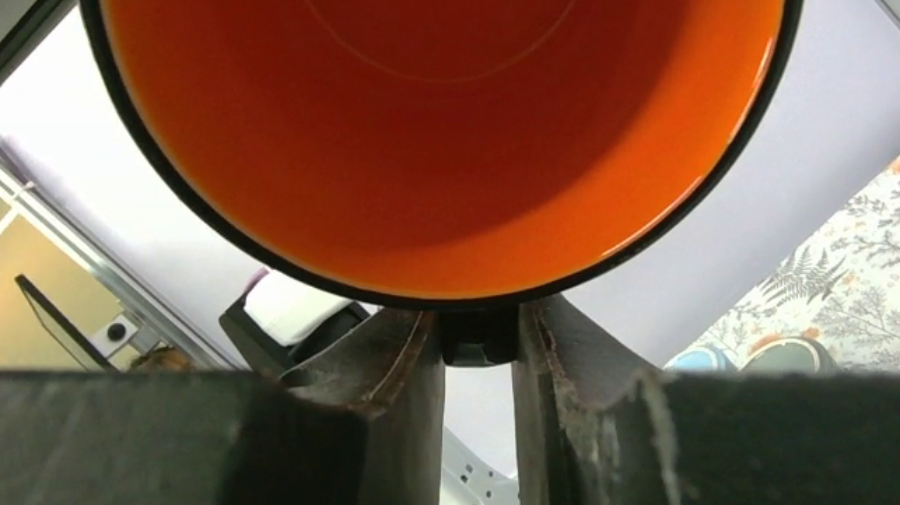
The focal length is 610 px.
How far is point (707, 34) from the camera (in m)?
0.102
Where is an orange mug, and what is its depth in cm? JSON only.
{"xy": [443, 41], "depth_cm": 13.9}
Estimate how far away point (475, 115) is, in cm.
13.1
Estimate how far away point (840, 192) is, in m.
0.853
